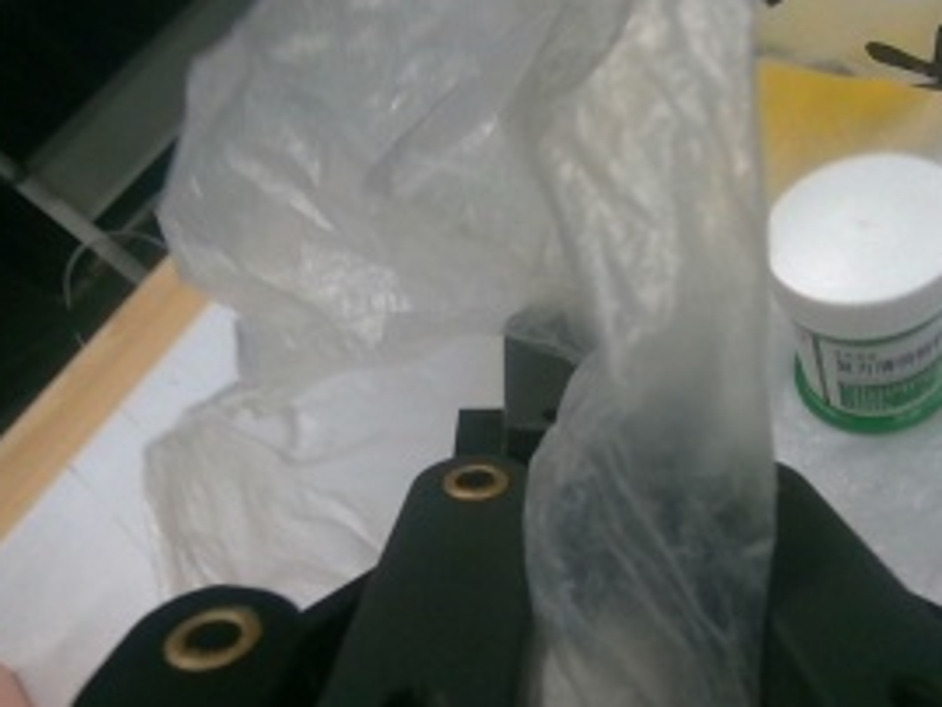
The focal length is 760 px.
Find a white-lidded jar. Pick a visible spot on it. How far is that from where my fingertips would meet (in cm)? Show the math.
Where the fingertips would meet: pixel (563, 384), depth: about 10.8 cm
White-lidded jar: pixel (870, 222), depth: about 15.2 cm
Ahead = object depth - fingertip depth = 15.2 - 10.8 = 4.4 cm
Right of the fingertips: about 6.4 cm
Down from the fingertips: about -3.5 cm
Distance = sqrt(ahead^2 + right^2 + down^2) = sqrt(4.4^2 + 6.4^2 + (-3.5)^2) = 8.5 cm
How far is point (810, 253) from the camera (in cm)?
15.4
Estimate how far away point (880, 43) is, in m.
0.248
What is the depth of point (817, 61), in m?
0.256
